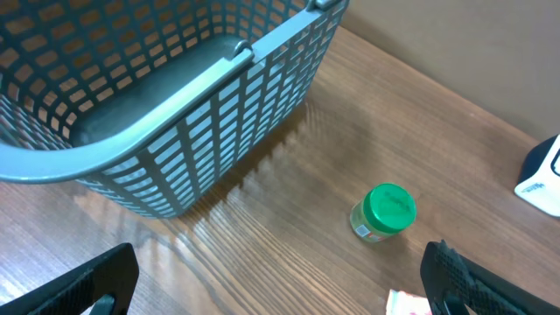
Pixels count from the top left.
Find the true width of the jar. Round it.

6 centimetres.

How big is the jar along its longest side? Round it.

10 centimetres.

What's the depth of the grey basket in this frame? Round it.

51 centimetres.

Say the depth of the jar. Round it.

37 centimetres.

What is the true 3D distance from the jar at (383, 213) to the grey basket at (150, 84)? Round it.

44 centimetres.

